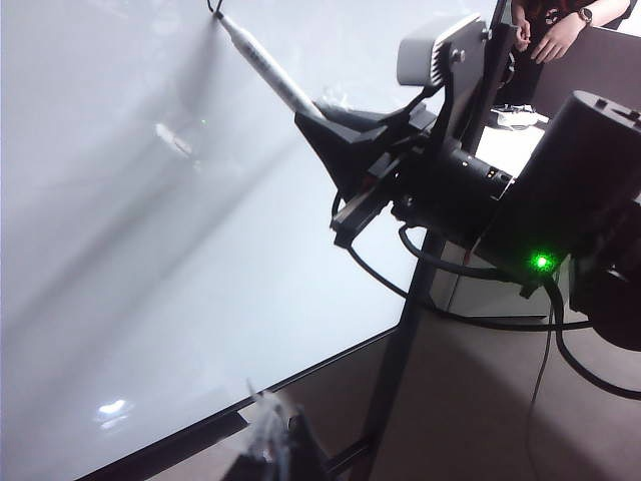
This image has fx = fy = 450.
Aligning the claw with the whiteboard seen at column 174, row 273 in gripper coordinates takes 14.3 centimeters to the left and 16.1 centimeters down.
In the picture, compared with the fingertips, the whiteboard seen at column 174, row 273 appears higher.
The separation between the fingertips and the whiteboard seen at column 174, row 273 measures 37.5 centimeters.
